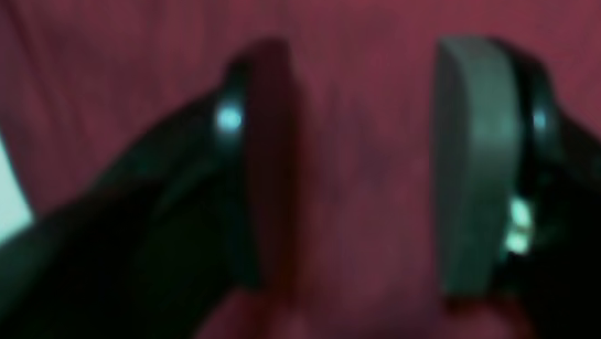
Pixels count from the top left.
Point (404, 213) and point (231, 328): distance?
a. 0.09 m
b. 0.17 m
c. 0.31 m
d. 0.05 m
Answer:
d
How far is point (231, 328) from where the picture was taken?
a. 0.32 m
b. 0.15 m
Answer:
b
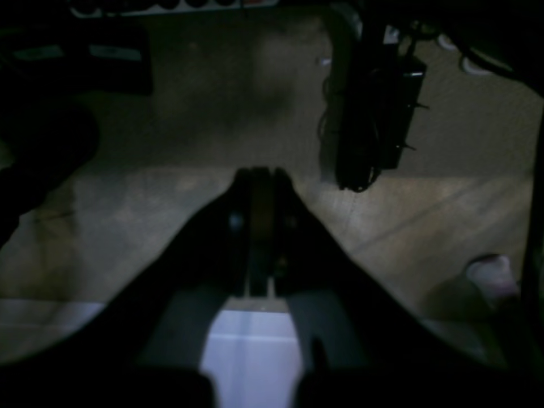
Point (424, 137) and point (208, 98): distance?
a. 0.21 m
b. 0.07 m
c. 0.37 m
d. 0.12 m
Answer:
c
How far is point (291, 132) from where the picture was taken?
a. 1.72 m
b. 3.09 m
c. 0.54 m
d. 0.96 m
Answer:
c
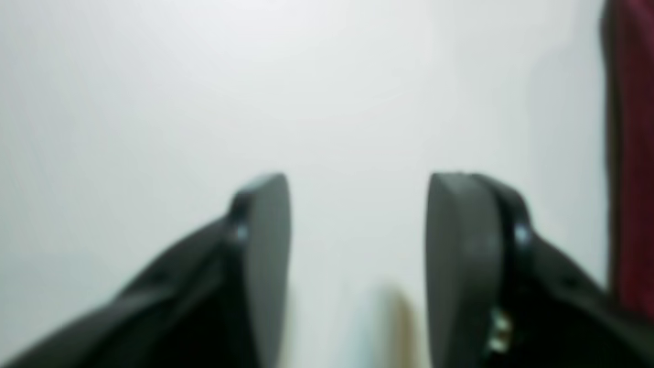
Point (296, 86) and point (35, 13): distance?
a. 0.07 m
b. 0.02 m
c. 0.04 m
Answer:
a
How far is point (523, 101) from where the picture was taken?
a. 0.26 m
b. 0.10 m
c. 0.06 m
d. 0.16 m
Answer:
d
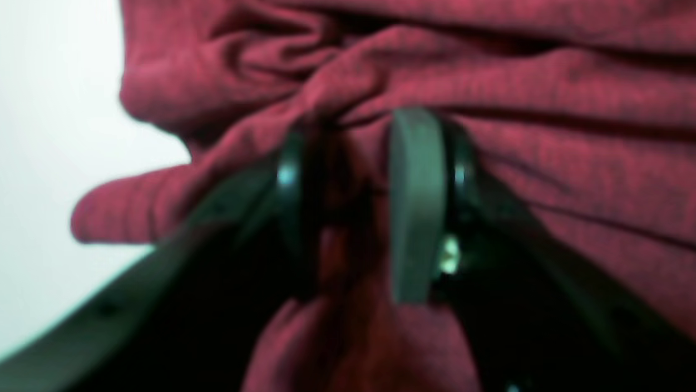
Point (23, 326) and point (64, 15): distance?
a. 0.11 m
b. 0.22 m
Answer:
a
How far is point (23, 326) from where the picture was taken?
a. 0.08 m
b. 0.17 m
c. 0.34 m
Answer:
b
